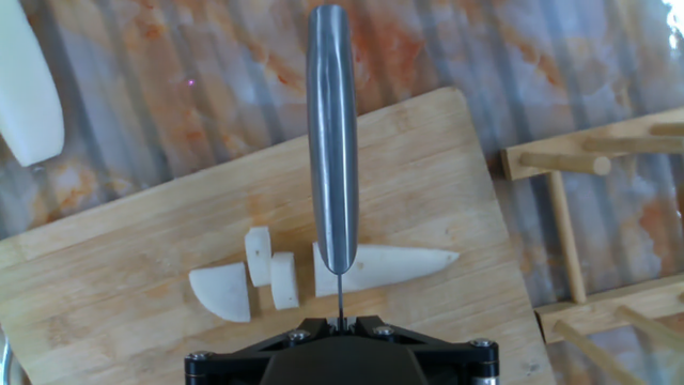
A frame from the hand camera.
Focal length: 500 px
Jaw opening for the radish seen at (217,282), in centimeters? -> Approximately 3.0 cm
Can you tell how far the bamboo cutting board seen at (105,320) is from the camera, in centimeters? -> Approximately 32.3 cm
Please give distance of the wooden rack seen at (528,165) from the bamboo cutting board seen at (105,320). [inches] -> Approximately 11.5 in
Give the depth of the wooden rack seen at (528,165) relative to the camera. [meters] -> Approximately 0.315 m
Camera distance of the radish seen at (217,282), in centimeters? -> Approximately 31.2 cm
